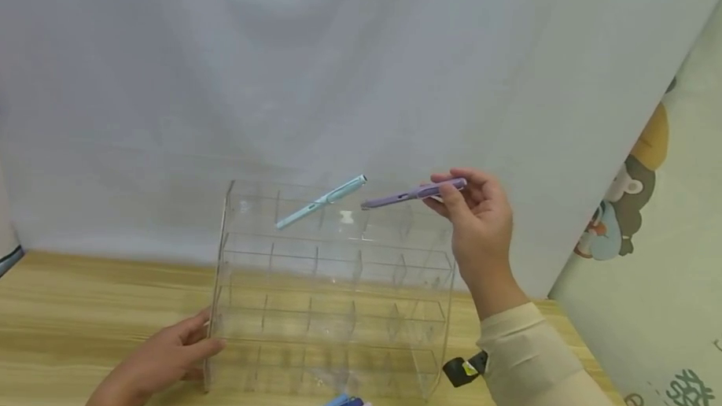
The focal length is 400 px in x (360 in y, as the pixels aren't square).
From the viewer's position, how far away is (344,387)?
555mm

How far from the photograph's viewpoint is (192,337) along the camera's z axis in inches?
19.43

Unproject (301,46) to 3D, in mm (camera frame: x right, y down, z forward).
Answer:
(-86, -248, 579)

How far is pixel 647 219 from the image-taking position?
681 mm

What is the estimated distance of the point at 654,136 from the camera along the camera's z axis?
0.662m

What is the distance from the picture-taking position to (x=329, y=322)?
65.1 centimetres

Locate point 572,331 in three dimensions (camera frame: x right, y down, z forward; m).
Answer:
(0.370, 0.249, 0.717)

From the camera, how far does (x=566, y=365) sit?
1.203 feet

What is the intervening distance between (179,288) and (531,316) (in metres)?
0.548

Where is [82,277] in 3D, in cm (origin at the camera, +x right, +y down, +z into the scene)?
(-47.6, 14.1, 65.7)

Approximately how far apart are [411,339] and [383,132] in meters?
0.376

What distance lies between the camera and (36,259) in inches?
26.30

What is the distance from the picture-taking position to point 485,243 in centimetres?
41.5

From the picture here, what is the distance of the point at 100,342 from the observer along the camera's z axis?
56.7 centimetres

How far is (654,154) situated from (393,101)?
42.7 cm

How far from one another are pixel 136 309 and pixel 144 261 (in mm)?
96
